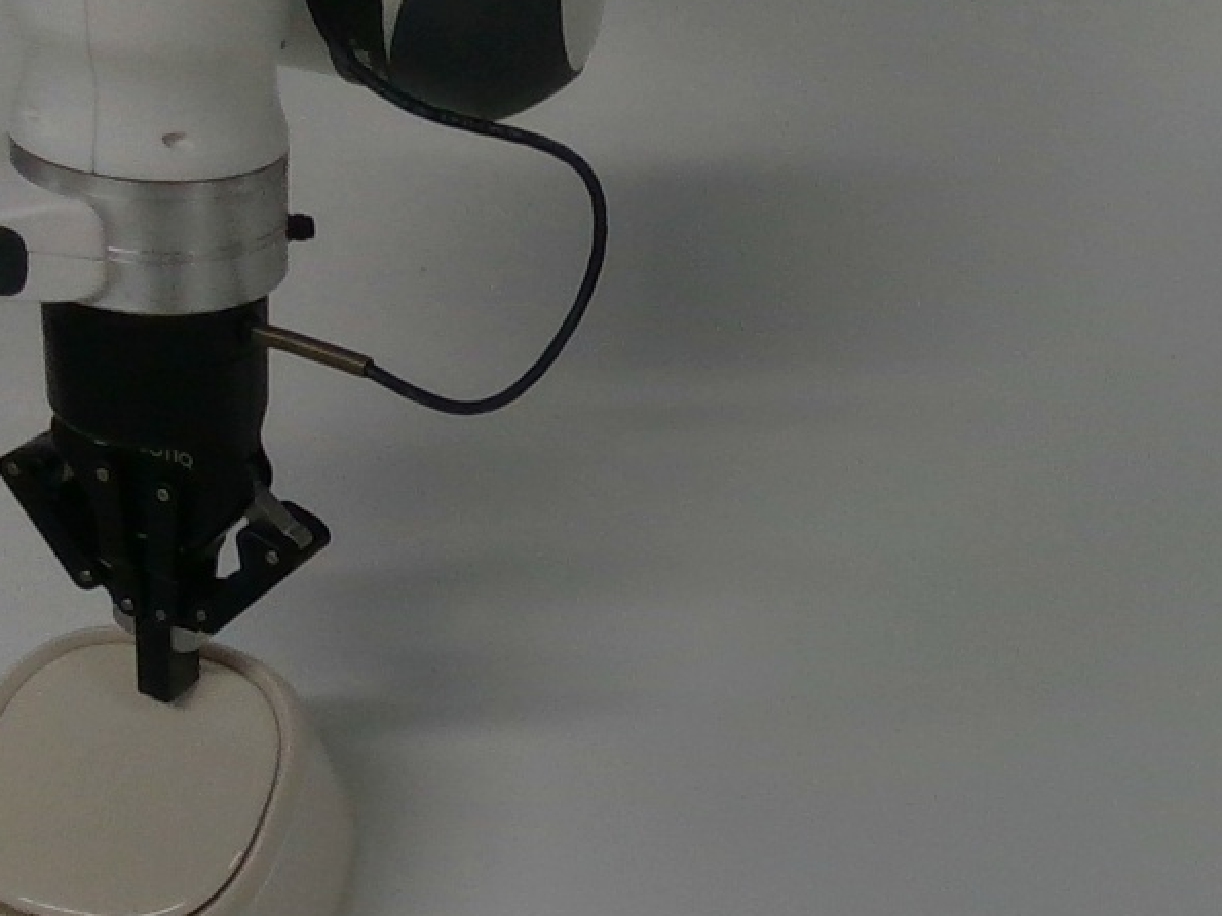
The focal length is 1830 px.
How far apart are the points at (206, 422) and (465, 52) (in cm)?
15.6
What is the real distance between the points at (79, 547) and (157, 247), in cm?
15.9
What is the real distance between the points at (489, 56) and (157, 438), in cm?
17.4
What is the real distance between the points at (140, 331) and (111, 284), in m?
0.024
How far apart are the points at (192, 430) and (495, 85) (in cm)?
16.0
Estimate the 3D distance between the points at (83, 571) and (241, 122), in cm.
20.6
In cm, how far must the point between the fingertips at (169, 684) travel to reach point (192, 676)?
1.6
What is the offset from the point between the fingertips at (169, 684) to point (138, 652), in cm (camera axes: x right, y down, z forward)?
-0.5, -1.4, -1.9
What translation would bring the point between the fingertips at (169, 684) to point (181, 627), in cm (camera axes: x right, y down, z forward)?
1.5, -2.4, -2.7
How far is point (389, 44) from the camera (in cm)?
63.3
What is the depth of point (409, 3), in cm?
62.0
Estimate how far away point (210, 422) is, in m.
0.639
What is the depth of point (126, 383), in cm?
61.8
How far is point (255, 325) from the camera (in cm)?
64.1
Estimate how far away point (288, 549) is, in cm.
66.5
